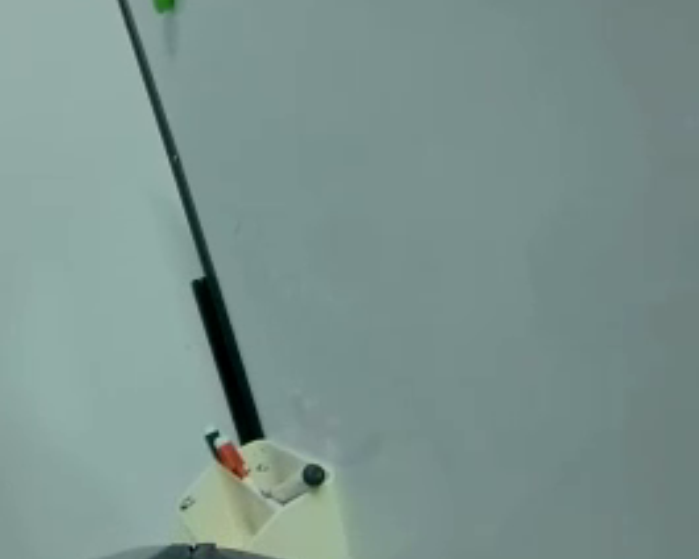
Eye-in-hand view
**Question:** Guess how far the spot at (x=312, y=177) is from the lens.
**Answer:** 20.8 centimeters.

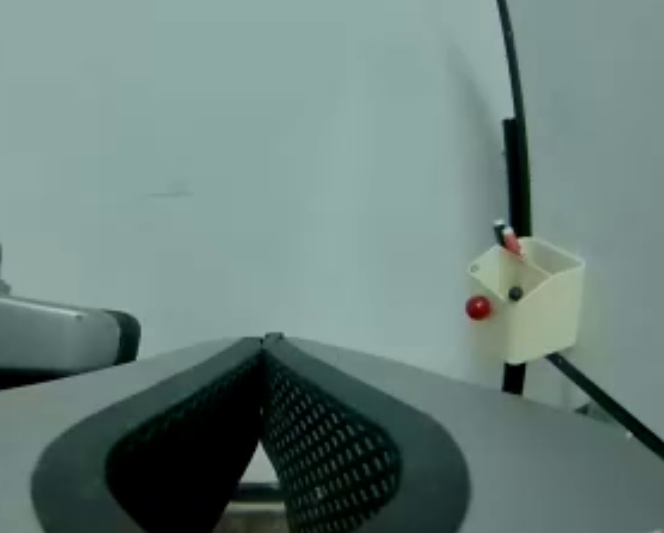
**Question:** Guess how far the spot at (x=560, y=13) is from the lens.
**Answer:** 29.8 centimeters.

